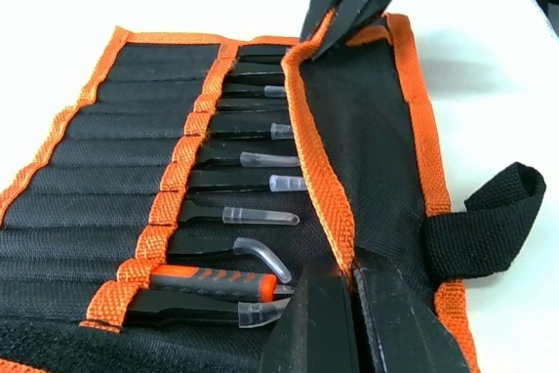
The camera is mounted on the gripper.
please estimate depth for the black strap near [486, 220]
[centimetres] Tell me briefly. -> Relative to the camera, the black strap near [486, 220] sits at a depth of 11.9 cm.
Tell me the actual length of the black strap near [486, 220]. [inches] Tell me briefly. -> The span of the black strap near [486, 220] along its longest direction is 1.7 in.
